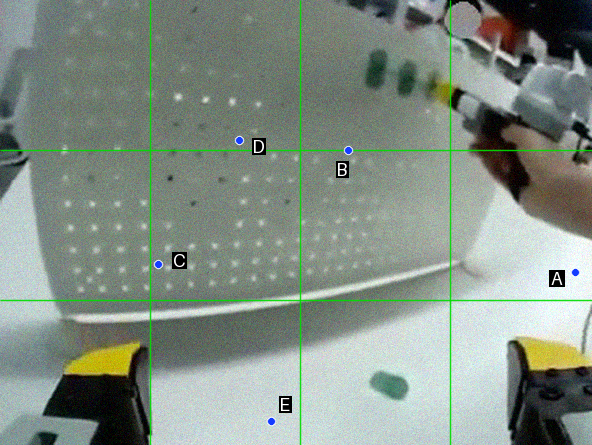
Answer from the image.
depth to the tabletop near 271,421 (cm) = 29.3
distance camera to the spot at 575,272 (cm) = 67.8
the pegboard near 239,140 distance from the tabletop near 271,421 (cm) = 27.5
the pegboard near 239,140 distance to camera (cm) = 31.9
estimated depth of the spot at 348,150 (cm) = 38.1
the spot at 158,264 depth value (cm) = 34.6
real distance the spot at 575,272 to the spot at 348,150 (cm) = 77.3
